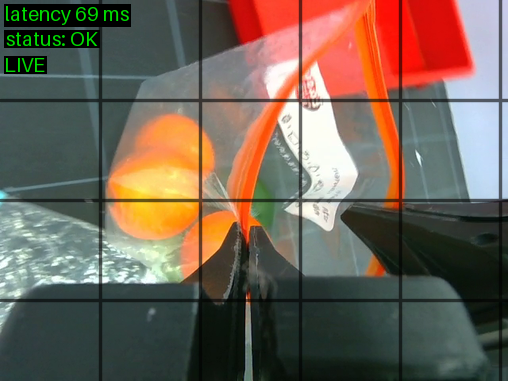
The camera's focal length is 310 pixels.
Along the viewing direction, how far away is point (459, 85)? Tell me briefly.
Close to 654 millimetres.

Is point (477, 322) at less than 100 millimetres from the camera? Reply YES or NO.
NO

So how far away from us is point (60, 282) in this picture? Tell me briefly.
286 millimetres.

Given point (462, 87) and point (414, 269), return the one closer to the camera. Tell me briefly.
Should be point (414, 269).

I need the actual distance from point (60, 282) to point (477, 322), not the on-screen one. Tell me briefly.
I'd say 321 millimetres.

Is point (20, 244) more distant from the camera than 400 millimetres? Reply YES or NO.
NO

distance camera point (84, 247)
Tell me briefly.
Close to 300 millimetres.

